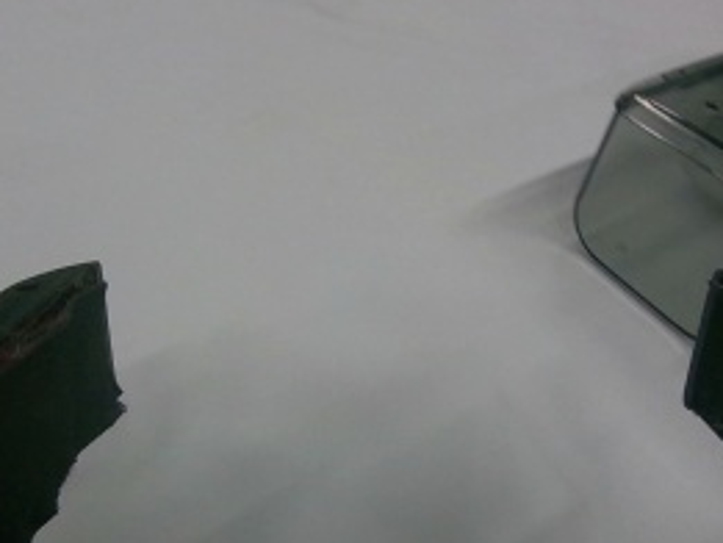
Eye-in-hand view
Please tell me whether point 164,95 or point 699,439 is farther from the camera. Probably point 164,95.
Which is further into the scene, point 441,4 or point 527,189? Point 441,4, by depth.
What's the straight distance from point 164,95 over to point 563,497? The distance is about 0.185 metres.
